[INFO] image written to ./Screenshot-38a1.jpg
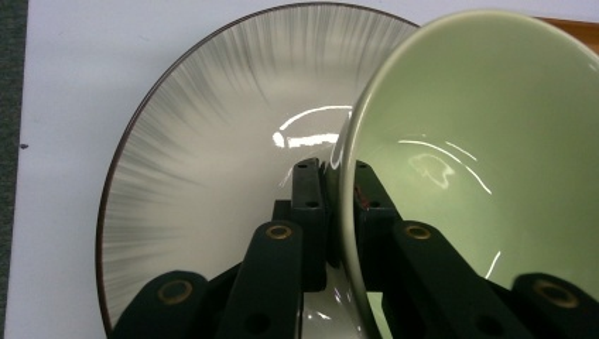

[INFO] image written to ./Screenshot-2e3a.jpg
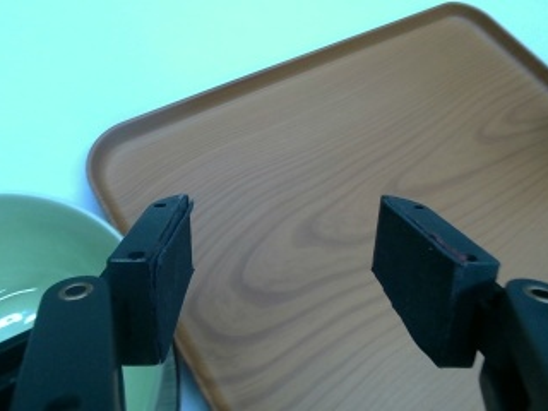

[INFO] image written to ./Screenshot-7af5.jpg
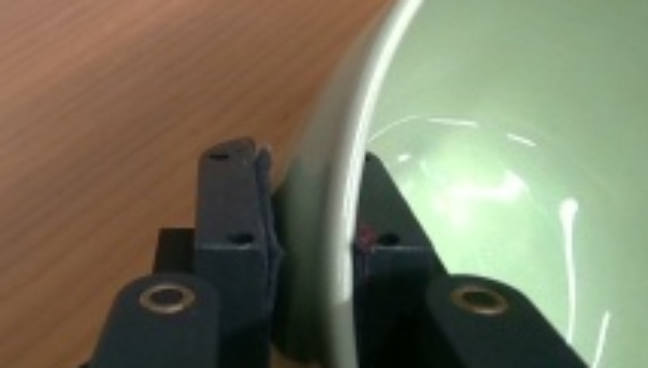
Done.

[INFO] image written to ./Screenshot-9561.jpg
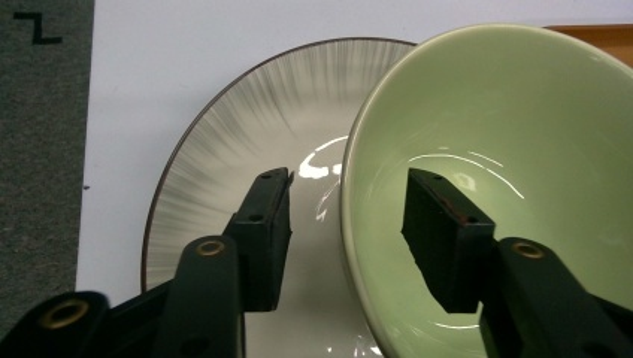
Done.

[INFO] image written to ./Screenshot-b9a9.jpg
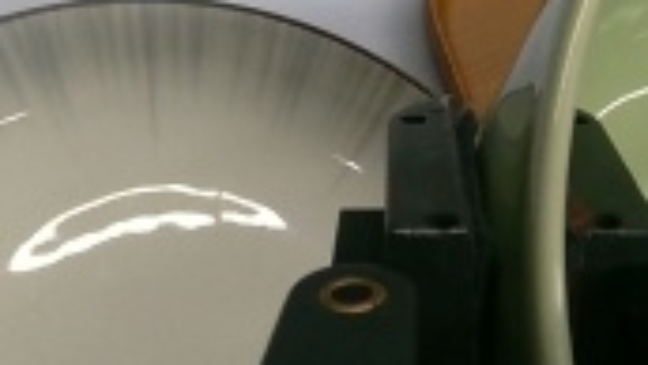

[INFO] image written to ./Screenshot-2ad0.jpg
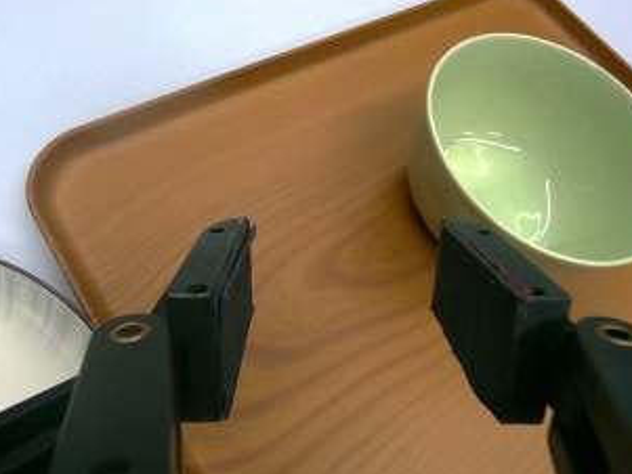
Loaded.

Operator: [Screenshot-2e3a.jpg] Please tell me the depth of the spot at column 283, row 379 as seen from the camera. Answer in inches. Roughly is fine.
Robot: 8 inches
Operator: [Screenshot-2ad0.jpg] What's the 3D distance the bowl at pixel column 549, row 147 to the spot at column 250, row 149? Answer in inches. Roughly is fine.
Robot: 6 inches
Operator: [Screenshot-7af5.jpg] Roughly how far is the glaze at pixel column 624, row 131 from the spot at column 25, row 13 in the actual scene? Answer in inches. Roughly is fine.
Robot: 5 inches
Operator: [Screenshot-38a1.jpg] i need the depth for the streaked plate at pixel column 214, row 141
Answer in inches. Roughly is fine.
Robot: 5 inches
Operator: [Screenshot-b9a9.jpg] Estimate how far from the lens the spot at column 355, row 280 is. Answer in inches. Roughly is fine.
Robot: 3 inches
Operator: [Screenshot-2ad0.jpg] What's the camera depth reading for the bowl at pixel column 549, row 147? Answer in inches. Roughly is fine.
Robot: 10 inches
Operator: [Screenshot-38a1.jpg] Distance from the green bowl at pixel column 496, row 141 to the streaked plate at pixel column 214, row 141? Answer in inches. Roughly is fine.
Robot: 5 inches
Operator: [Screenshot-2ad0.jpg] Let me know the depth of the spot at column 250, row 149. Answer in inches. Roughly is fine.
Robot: 9 inches
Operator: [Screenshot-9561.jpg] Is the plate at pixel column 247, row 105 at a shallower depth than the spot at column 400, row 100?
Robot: No
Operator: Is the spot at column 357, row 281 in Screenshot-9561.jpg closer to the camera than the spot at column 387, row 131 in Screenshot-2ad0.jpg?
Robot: Yes
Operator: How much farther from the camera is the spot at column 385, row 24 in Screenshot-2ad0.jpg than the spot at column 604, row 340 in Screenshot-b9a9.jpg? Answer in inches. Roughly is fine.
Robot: 9 inches
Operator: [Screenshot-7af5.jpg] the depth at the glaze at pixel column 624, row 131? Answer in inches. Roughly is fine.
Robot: 6 inches
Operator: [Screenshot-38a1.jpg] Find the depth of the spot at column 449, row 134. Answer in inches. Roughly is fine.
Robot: 6 inches
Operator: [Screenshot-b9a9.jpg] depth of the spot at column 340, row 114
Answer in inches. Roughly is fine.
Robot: 8 inches
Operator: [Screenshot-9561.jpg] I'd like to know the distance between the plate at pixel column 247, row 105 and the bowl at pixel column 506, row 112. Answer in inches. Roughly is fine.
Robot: 4 inches
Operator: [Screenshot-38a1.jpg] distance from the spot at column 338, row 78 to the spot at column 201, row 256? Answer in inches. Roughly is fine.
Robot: 4 inches
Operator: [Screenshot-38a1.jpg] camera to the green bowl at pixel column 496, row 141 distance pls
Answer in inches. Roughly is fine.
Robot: 5 inches
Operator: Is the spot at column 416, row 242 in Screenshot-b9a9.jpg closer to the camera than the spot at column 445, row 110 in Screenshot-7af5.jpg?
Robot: Yes
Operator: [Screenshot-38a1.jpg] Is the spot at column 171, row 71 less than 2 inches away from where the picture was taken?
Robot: No
